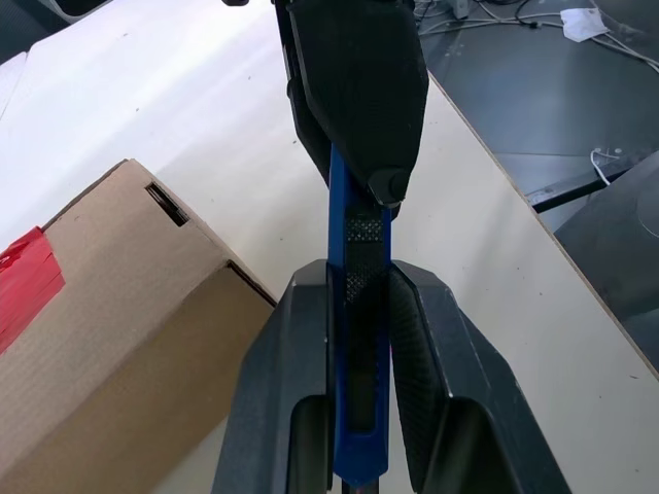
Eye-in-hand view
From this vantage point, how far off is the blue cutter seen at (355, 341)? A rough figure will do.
The blue cutter seen at (355, 341) sits about 9 centimetres away.

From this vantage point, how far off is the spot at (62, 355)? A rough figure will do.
The spot at (62, 355) sits about 11 centimetres away.

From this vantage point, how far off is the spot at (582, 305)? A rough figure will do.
The spot at (582, 305) sits about 17 centimetres away.

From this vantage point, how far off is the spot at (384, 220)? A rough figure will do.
The spot at (384, 220) sits about 10 centimetres away.

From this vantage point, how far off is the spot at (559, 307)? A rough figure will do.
The spot at (559, 307) sits about 17 centimetres away.

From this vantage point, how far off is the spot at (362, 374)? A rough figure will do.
The spot at (362, 374) sits about 9 centimetres away.

